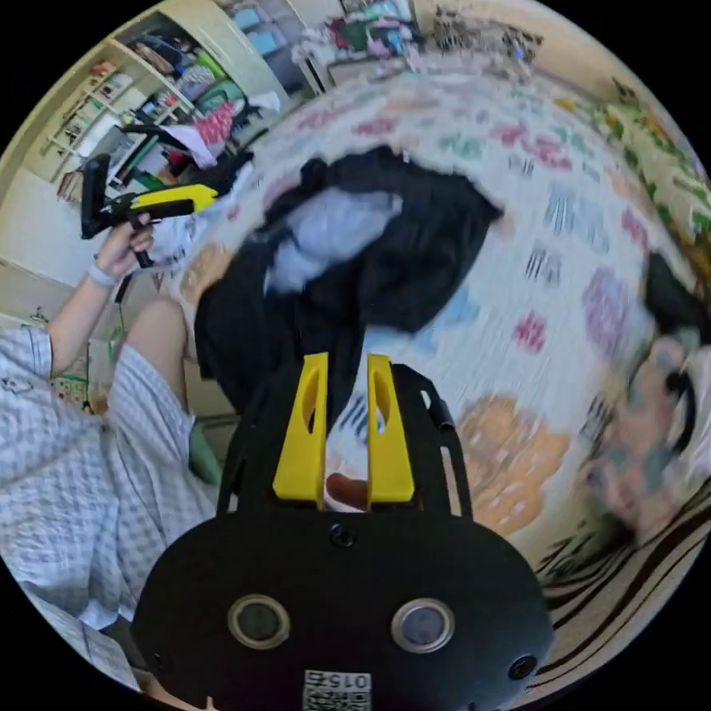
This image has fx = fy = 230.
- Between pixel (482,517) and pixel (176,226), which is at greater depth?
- Pixel (176,226)
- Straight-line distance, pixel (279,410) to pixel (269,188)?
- 585 mm
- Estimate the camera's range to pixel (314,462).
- 65 mm
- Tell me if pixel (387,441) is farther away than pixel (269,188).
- No
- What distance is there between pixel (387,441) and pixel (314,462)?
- 25 mm
